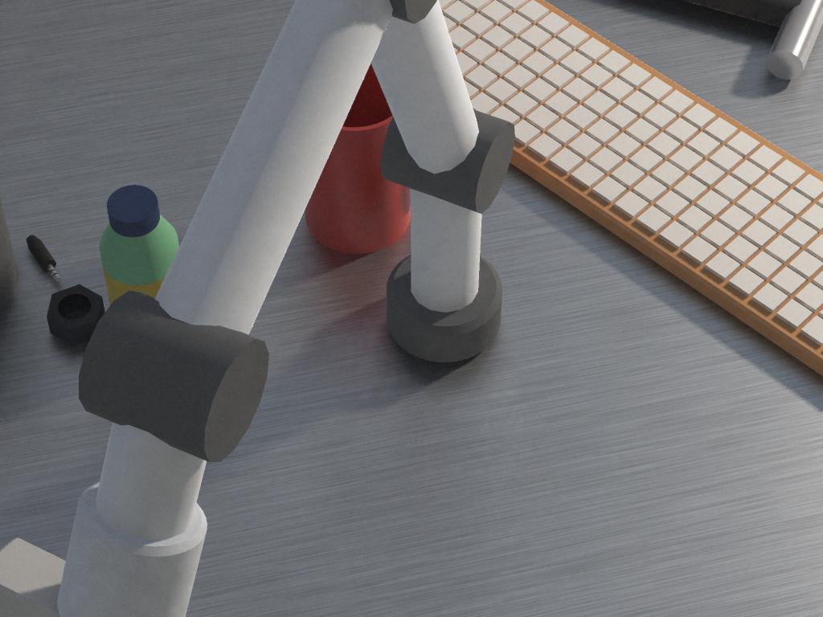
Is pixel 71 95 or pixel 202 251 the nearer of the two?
pixel 202 251

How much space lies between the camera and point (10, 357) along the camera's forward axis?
121.0cm

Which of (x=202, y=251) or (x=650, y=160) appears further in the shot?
(x=650, y=160)

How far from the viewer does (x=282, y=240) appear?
825mm

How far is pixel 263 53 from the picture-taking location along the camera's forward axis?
4.540 feet

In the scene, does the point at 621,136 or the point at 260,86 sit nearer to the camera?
the point at 260,86

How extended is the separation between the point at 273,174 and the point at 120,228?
1.087 ft

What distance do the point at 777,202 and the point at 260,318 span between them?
1.144 ft

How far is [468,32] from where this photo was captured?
137.3 cm

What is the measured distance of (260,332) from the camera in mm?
1223

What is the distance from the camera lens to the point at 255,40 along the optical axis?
139.2 centimetres

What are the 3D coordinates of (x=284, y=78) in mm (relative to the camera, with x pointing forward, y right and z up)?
(838, -55, 100)

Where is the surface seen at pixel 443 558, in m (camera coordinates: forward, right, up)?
(1.118, 0.018, -0.145)

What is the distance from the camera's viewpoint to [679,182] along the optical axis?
128.3cm

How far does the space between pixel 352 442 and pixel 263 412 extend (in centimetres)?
5.9

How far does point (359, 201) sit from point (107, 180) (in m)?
0.19

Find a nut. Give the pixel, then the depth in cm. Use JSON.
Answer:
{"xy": [71, 304], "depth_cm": 122.7}

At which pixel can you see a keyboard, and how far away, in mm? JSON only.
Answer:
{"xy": [652, 164], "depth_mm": 1293}

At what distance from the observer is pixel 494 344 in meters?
1.22
